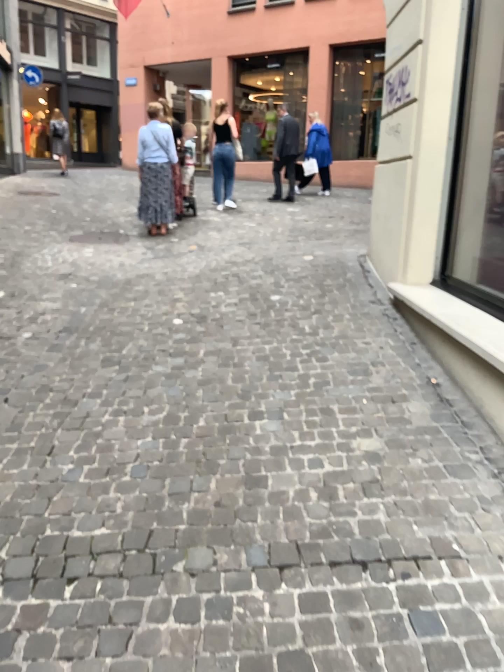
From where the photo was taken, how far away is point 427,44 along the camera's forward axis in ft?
12.5

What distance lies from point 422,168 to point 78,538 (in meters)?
3.25

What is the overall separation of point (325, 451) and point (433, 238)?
212cm

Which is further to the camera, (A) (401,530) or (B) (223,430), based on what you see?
(B) (223,430)

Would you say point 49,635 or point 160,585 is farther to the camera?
point 160,585

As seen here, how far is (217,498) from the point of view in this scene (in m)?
2.15

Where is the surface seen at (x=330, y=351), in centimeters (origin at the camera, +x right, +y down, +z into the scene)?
(49, 14, 343)

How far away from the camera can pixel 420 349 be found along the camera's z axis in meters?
3.43

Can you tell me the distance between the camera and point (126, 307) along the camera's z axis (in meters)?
4.44

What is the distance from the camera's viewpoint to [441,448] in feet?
7.95

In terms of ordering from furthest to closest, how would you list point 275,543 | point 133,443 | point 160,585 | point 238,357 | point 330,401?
point 238,357
point 330,401
point 133,443
point 275,543
point 160,585

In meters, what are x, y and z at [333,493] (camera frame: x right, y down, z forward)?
(0.32, 0.63, 2.16)

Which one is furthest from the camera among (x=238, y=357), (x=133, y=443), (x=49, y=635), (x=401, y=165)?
(x=401, y=165)

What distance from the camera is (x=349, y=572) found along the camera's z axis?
179 cm

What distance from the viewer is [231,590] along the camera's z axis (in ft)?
5.68

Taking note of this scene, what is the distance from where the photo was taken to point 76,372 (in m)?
3.30

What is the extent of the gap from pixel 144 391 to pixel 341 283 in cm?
228

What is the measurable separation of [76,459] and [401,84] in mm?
3498

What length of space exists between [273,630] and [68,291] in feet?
12.6

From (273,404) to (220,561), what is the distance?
109 centimetres

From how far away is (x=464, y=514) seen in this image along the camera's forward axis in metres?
2.03

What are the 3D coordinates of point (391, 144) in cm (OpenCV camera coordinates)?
(109, -144, 439)

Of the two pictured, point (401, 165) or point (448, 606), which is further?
point (401, 165)
